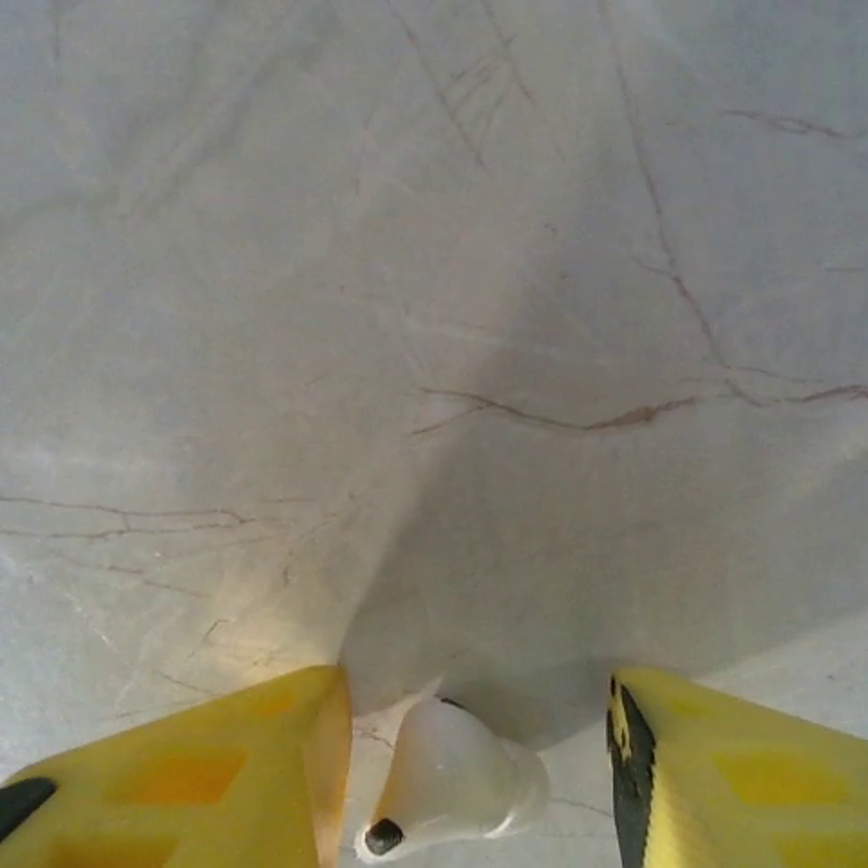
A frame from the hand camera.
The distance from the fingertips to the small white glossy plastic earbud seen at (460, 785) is 1.1 centimetres.
